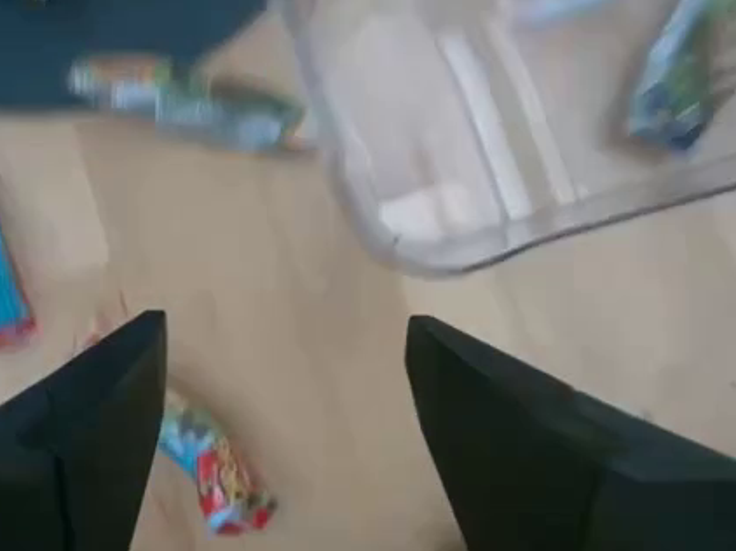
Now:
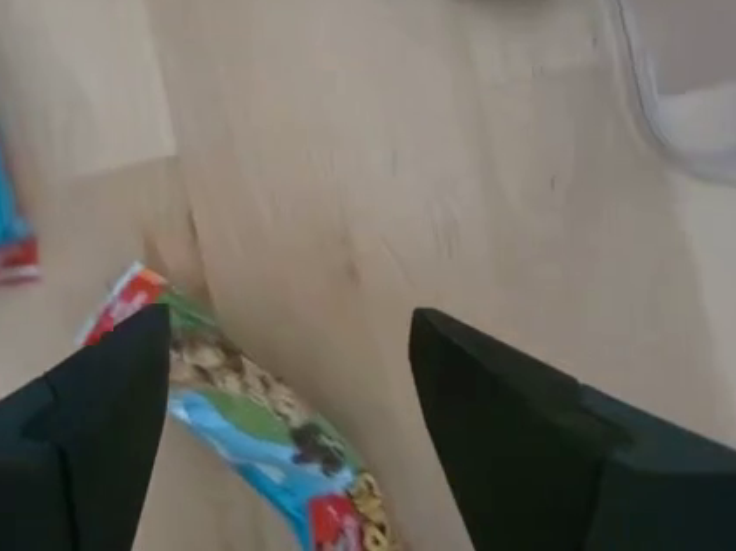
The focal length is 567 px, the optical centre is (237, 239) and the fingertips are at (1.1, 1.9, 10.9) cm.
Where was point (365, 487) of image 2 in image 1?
[223, 446]
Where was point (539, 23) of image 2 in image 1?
[308, 171]
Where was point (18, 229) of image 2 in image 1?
[23, 313]
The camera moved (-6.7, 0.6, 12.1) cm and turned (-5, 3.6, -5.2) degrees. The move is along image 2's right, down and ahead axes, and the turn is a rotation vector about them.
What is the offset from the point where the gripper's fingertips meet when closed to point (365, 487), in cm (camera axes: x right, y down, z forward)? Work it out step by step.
Same point in image 1: (223, 446)
Lens distortion: small
With the camera's turn undone = (223, 446) rotated by (5, -3.6, 5.2) degrees = (172, 389)
Parallax in x = 172 - 365 = -193 px
Pixels from centre = 172 - 237 = -65 px
Depth = (focal length * move right - pixels from centre * move ahead) / parallax = (567 * (-6.7) - (-65) * 12.1) / (-193) = (-3798.9 - (-786.5)) / (-193) = -3012.4 / (-193) = 15.6 cm
Right of the camera = (x - centre x) * depth / focal length = (365 - 237) * 15.6 / 567 = 3.5 cm
Down from the camera = (y - centre y) * depth / focal length = (487 - 239) * 15.6 / 567 = 6.8 cm
Offset = (right, down, depth) - fingertips = (3.5, 6.8, 15.6) - (1.1, 1.9, 10.9) = (2.4, 4.9, 4.7) cm
Between the fingers? no
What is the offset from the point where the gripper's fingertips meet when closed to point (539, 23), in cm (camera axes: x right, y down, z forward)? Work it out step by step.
Same point in image 1: (308, 171)
Lens distortion: small
With the camera's turn undone = (308, 171) rotated by (5, -3.6, 5.2) degrees = (281, 126)
Parallax in x = 281 - 539 = -258 px
Pixels from centre = 281 - 237 = 44 px
Depth = (focal length * move right - pixels from centre * move ahead) / parallax = (567 * (-6.7) - 44 * 12.1) / (-258) = (-3798.9 - 532.4) / (-258) = -4331.3 / (-258) = 16.8 cm
Right of the camera: about 9.1 cm
Down from the camera: about -6.5 cm
Offset = (right, down, depth) - fingertips = (9.1, -6.5, 16.8) - (1.1, 1.9, 10.9) = (8.0, -8.4, 5.9) cm
Between the fingers? no
